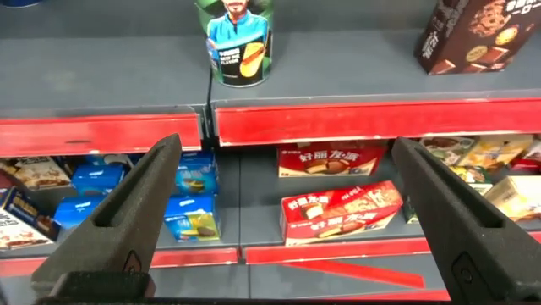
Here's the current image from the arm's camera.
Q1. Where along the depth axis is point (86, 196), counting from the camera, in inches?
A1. Roughly 20.3 inches.

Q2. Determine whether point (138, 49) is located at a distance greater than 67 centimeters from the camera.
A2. No.

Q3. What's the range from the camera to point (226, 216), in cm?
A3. Its depth is about 63.5 centimeters.

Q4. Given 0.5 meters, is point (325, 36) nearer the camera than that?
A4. Yes.

